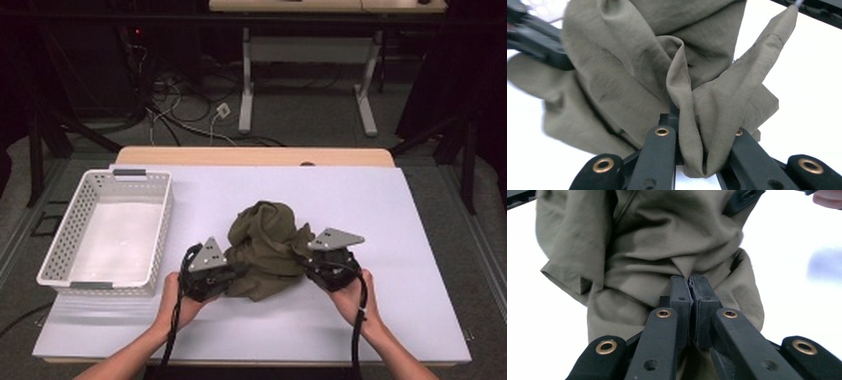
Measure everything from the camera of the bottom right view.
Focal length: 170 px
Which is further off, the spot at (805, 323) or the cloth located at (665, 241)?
The spot at (805, 323), I'd say.
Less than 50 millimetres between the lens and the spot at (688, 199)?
no
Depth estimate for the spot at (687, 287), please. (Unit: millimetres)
Close to 93 millimetres.
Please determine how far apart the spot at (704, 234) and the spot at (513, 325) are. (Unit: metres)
Roughly 0.206 metres.
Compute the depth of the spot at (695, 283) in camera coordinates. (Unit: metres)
Its depth is about 0.096 metres.
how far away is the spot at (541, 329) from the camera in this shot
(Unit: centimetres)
It's about 16.9 centimetres away.
